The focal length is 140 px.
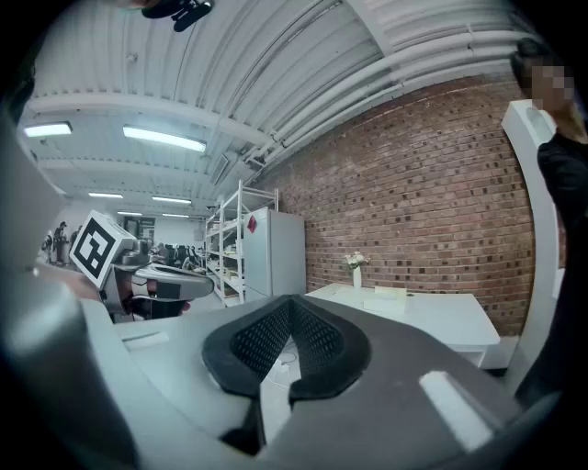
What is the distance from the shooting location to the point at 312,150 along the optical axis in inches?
66.06

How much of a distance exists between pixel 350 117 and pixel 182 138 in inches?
81.80

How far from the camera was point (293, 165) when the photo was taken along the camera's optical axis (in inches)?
76.65

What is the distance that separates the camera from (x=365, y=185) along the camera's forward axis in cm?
118.4

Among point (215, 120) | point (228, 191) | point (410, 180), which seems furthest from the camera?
point (228, 191)

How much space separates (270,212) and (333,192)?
2.331 ft

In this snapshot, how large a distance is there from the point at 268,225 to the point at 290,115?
159.3 centimetres

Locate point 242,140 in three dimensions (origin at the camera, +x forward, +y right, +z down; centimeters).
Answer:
(204.8, -89.3, -154.3)

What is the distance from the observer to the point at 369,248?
3.732 ft

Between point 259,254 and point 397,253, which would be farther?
point 259,254

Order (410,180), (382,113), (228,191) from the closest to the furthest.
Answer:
(410,180) → (382,113) → (228,191)

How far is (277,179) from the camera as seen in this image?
2222 millimetres

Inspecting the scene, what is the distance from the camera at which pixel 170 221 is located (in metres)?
4.159

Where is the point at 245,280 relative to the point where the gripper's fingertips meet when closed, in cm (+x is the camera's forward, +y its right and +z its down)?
(141.9, -56.2, 52.7)

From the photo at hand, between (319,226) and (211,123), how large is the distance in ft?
6.224

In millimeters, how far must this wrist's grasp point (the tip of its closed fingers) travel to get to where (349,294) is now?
1125

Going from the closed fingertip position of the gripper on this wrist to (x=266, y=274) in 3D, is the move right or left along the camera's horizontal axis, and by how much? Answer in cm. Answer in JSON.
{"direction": "left", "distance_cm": 24.6}

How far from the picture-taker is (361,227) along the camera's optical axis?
120.6 cm

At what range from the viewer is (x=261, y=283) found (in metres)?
1.290

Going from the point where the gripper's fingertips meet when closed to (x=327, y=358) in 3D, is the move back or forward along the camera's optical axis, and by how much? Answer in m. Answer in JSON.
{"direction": "back", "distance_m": 0.051}

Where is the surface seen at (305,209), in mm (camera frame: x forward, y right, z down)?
(1738, 140, -270)

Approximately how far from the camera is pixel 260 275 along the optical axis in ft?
4.275

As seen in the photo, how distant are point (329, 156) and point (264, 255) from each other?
4.344 ft

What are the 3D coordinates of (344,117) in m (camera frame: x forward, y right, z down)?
(1.262, 0.574, -1.296)

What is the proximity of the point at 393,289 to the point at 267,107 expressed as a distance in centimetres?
240.1

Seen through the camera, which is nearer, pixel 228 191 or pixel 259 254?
pixel 259 254

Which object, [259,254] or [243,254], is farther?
[243,254]
